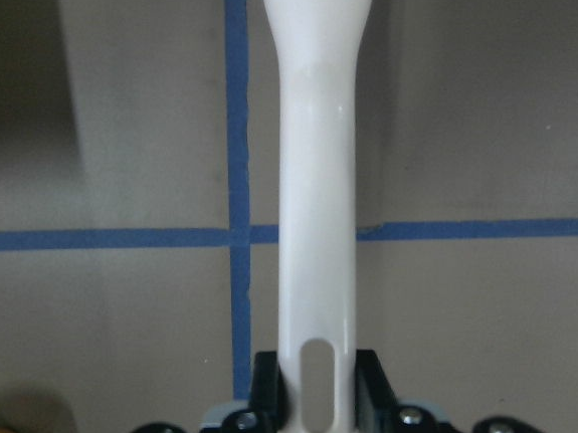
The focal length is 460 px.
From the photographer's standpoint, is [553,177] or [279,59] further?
[553,177]

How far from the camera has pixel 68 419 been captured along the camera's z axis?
0.253m

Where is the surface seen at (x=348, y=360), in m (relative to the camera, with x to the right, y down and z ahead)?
(0.018, 0.044, 0.144)

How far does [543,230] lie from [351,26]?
163mm

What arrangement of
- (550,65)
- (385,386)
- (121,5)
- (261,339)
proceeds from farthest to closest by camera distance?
1. (261,339)
2. (550,65)
3. (121,5)
4. (385,386)

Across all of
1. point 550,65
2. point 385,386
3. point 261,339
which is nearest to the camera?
point 385,386

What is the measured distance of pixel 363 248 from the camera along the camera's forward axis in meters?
0.235

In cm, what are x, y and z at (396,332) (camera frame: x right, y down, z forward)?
(5.8, 6.3, 25.4)

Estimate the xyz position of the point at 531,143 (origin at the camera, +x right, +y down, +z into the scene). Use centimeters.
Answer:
(11.7, -3.6, 22.5)

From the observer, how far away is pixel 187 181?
215 millimetres

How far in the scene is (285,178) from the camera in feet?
0.483

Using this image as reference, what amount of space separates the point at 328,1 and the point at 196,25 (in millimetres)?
74

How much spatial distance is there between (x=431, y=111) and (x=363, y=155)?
0.037m

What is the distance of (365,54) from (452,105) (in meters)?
0.048

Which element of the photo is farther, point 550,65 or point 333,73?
point 550,65

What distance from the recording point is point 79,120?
201 mm

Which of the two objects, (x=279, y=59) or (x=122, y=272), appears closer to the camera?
(x=279, y=59)

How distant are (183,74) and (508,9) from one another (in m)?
0.145

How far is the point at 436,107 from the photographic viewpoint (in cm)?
21.4

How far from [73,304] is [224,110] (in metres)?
0.123

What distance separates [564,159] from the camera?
23.0cm

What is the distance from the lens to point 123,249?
0.223 m

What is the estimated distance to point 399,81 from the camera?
0.685 ft
